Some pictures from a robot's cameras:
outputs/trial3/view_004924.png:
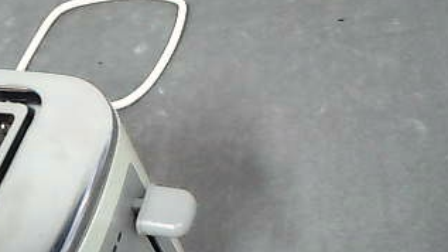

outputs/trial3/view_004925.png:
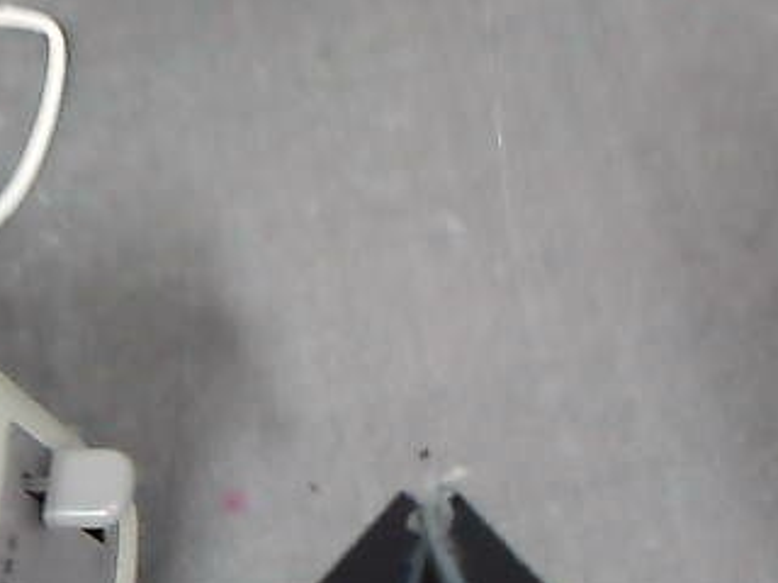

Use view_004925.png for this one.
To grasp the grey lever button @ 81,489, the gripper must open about 28 millimetres.
